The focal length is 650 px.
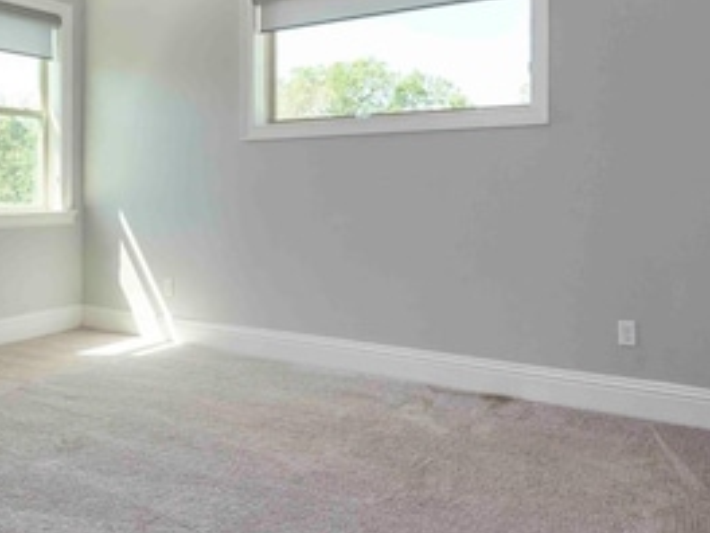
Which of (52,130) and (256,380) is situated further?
(52,130)

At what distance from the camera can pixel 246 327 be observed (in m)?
4.21

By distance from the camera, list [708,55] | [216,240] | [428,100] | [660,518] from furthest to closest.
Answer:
1. [216,240]
2. [428,100]
3. [708,55]
4. [660,518]

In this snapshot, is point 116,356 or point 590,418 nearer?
point 590,418

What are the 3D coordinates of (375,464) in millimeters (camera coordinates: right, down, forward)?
(66, 744, 2605)

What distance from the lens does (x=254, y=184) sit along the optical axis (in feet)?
13.4

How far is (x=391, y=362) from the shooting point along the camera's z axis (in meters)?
3.72

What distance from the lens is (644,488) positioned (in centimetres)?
242

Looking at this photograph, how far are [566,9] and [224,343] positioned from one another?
2825 millimetres

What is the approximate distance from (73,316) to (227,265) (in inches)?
58.8

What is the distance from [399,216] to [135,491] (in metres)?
1.96

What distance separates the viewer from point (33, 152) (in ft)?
15.2

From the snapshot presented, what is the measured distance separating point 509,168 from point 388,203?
706 mm

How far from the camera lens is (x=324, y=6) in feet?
12.4

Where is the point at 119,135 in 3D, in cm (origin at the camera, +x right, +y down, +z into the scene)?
(-174, -97, 463)

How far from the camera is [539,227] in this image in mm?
3270

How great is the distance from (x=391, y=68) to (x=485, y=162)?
32.6 inches

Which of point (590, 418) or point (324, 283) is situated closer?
point (590, 418)

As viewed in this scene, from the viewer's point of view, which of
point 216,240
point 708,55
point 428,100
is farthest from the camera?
point 216,240

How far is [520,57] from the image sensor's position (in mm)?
3305

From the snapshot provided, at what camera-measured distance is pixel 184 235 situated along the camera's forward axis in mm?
4408

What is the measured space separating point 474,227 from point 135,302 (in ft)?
8.48

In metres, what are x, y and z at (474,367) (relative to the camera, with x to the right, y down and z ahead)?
(0.61, 0.50, 3.48)
